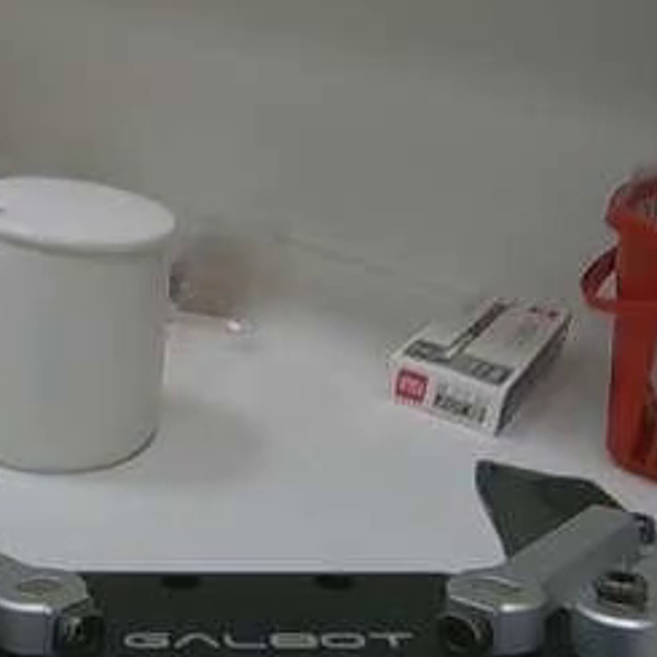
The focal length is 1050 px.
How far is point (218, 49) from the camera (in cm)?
74.8
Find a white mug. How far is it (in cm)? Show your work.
Position in the image: (46, 379)
Edge pixels: (8, 465), (29, 177)
Apparent size = √((29 - 8)² + (465 - 177)²) = 289 px
Physical size ≈ 11.8 cm
Distance from the camera = focal length × physical size / apparent size = 1050 × 11.8 / 289 = 42.9 cm
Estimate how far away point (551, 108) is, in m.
0.619
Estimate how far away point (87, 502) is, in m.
0.392
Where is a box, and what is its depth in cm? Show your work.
Position in the image: (465, 368)
Edge pixels: (415, 334), (537, 375)
Apparent size = √((537 - 415)² + (375 - 334)²) = 129 px
Physical size ≈ 6.2 cm
Distance from the camera = focal length × physical size / apparent size = 1050 × 6.2 / 129 = 50.5 cm
